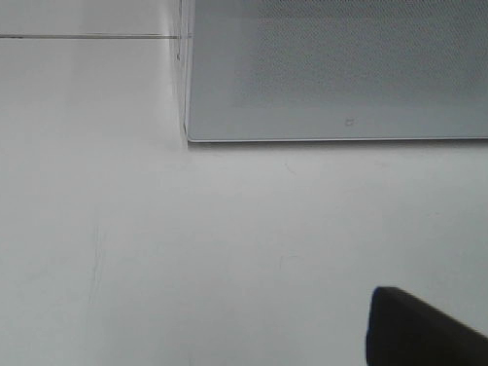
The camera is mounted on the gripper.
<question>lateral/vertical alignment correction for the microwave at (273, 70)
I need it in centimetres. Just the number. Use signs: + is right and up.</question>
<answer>[9.9, 3.5]</answer>
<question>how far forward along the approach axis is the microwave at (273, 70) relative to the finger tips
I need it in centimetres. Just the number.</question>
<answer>38.7</answer>
